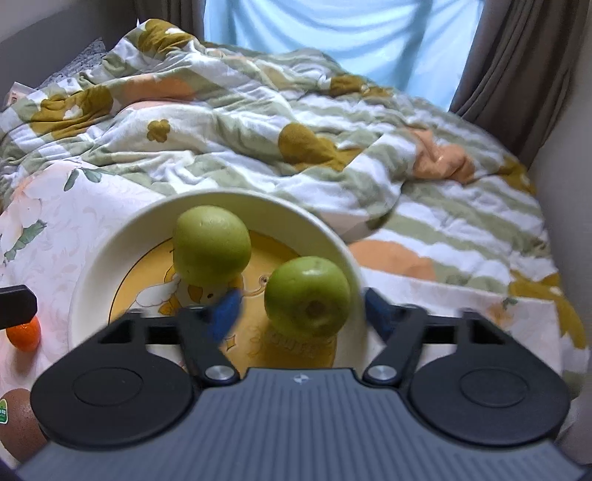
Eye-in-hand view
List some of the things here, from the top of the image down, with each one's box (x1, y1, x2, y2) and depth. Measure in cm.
- gray curtain: [134, 0, 206, 40], 97.4 cm
- striped floral blanket: [0, 20, 588, 397], 55.6 cm
- white round plate: [68, 189, 376, 371], 15.2 cm
- green apple: [172, 206, 251, 286], 15.8 cm
- green apple: [264, 256, 351, 342], 12.5 cm

